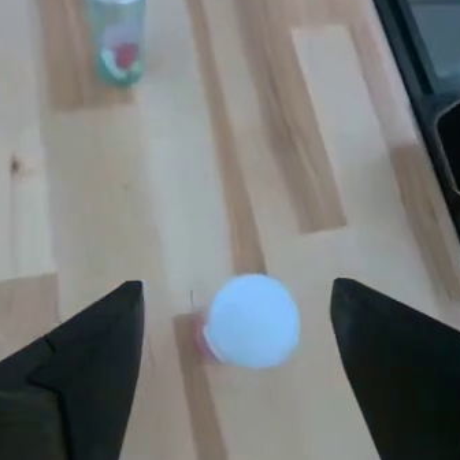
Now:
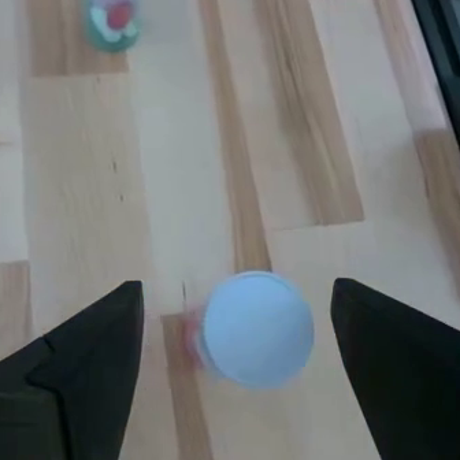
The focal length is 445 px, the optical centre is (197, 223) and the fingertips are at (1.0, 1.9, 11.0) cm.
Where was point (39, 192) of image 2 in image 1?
[62, 212]
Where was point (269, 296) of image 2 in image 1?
[264, 295]
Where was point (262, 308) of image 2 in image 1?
[257, 304]
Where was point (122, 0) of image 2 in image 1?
[128, 44]
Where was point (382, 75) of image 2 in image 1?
[359, 98]
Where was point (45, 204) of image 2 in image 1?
[68, 223]
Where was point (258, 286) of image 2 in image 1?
[254, 287]
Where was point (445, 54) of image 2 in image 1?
[415, 76]
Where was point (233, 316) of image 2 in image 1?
[234, 314]
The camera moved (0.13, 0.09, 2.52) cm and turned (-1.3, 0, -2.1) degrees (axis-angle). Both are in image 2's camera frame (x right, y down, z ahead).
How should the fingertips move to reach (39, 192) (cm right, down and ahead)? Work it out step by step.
In image 1: (62, 212)
Lens distortion: small
Without the rotation = (62, 212) rotated by (1.3, 0, 2.1) degrees = (63, 197)
Parallax in x = 63 − 39 = 24 px
Pixels from centre = 63 − 197 = -134 px
Depth = (focal length × move right − pixels from centre × move ahead) / parallax = (445 × 0.13 − (-134) × 2.52) / 24 = (57.85 − (-337.68)) / 24 = 395.53 / 24 = 16.5 cm
Right of the camera = (x − centre x) × depth / focal length = (39 − 197) × 16.5 / 445 = -5.9 cm
Down from the camera = (y − centre y) × depth / focal length = (192 − 223) × 16.5 / 445 = -1.1 cm
From the fingertips = (right, down, depth) − fingertips = (-5.9, -1.1, 16.5) − (1.0, 1.9, 11.0) = (-6.9, -3.0, 5.5) cm
Would the fingertips close on that exact spot? no
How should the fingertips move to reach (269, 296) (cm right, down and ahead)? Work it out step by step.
In image 1: (264, 295)
Lens distortion: small
Without the rotation = (264, 295) rotated by (1.3, 0, 2.1) degrees = (261, 287)
Parallax in y = 287 − 296 = -9 px, too small to triangulate
Estimated depth ≈ 10.3 cm
Right of the camera = (x − centre x) × depth / focal length = (269 − 197) × 10.3 / 445 = 1.7 cm
Down from the camera = (y − centre y) × depth / focal length = (296 − 223) × 10.3 / 445 = 1.7 cm
From the fingertips = (right, down, depth) − fingertips = (1.7, 1.7, 10.3) − (1.0, 1.9, 11.0) = (0.7, -0.2, -0.7) cm
Would the fingertips close on that exact spot? yes
